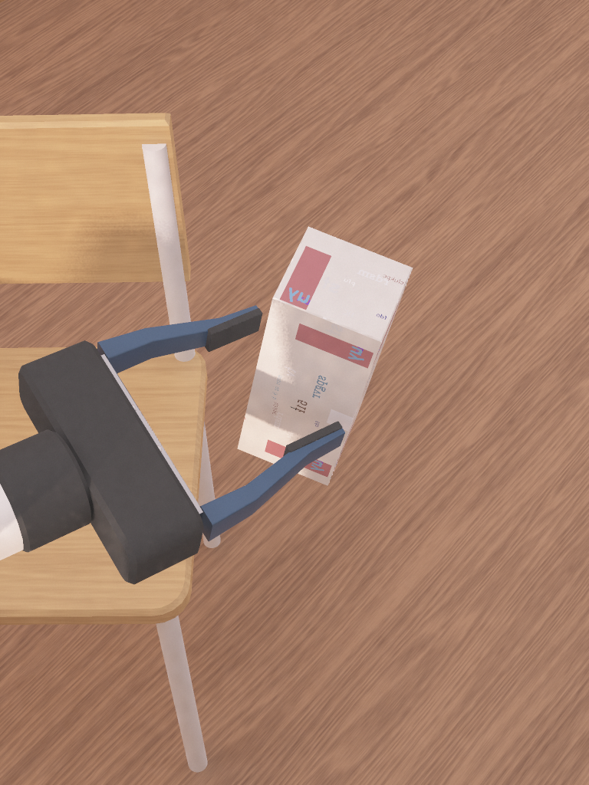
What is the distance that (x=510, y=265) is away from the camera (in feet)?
8.028

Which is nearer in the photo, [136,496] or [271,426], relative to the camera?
[136,496]

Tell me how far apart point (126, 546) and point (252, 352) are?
1.577 meters

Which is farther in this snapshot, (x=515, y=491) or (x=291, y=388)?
(x=515, y=491)

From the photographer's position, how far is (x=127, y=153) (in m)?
1.442

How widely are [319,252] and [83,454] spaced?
0.196 metres

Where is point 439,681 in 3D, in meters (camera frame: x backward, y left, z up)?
(-1.886, -0.216, -0.434)

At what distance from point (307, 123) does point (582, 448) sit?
101.3cm

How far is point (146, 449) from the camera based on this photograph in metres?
0.789

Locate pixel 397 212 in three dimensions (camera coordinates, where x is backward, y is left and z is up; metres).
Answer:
(-2.554, -0.209, 0.365)

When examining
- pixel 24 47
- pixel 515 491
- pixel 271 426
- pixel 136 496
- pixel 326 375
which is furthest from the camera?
pixel 24 47

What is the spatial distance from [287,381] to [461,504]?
1292mm

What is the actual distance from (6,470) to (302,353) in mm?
200

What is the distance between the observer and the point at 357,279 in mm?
796

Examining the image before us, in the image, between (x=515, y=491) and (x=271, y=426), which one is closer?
(x=271, y=426)

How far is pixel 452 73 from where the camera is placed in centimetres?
284.7

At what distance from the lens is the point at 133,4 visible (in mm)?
3060

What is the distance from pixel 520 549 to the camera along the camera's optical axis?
6.665 feet

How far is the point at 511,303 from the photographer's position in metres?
2.381

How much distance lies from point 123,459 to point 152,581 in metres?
0.721

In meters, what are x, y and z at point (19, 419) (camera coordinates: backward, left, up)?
(-1.642, 0.358, -0.035)

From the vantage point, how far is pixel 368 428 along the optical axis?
7.218 ft

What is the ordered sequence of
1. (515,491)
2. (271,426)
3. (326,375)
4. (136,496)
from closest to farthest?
(136,496), (326,375), (271,426), (515,491)
